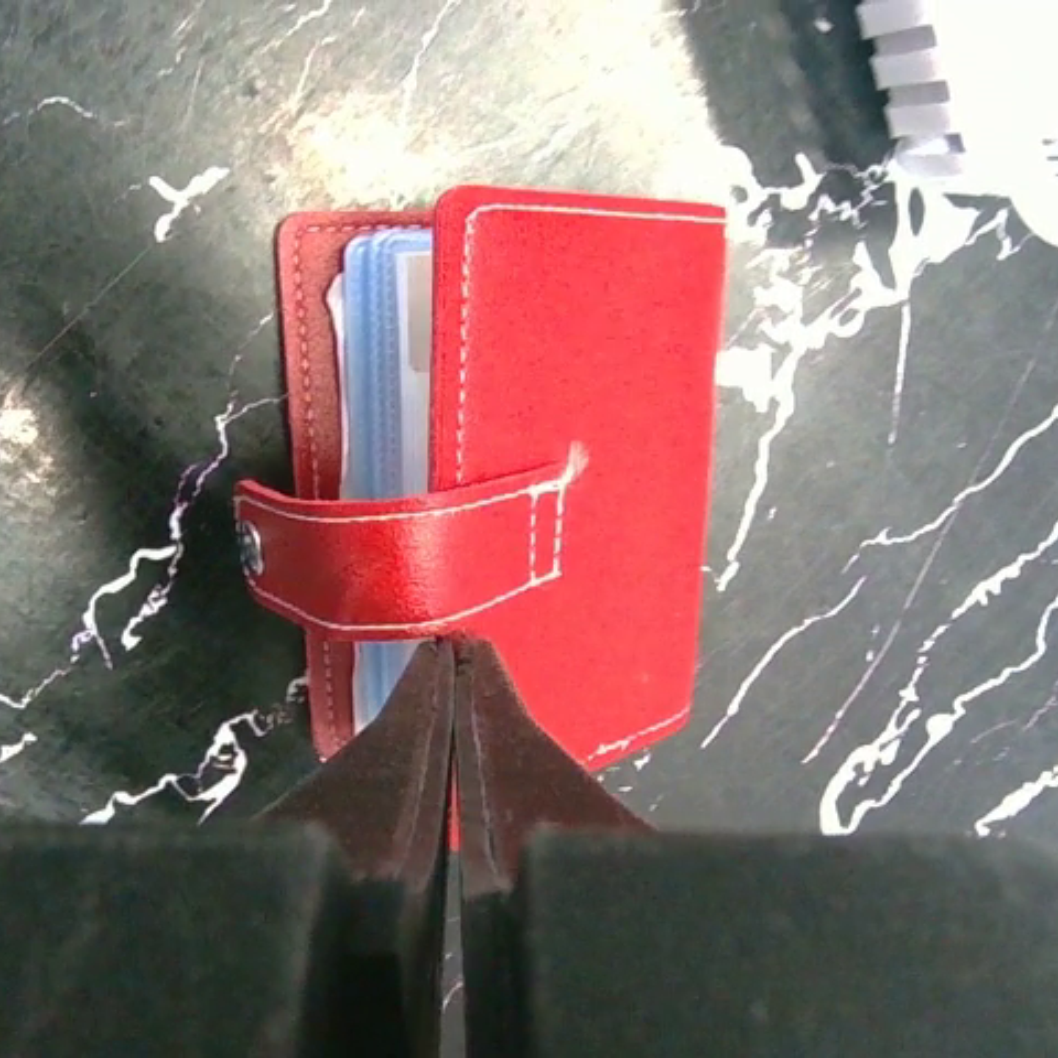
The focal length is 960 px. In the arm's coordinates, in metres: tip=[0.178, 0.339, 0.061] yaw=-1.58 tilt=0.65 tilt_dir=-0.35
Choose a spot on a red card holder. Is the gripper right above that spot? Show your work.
Red card holder: pixel (538, 556)
Where the gripper would land: (397, 577)
Error right in the image ≈ 0.016 m
Error up in the image ≈ 0.013 m
Image right, in the arm's axes = (cos(yaw), sin(yaw)) = (cos(-1.58), sin(-1.58)) = (-0.009, -1.000)
Image up, in the arm's axes = (-sin(yaw), cos(yaw)) = (1.000, -0.009)
Move = error right × image right + error up × image up = 0.016 × (-0.009, -1.000) + 0.013 × (1.000, -0.009) = (0.013, -0.016) m
New position = tip + move = (0.178, 0.339) + (0.013, -0.016) = (0.191, 0.323) m
Distance to move = √(0.013² + (-0.016)²) = 0.021 m
Lined up (within 0.02 m)? 0.021 ≥ 0.02, so no
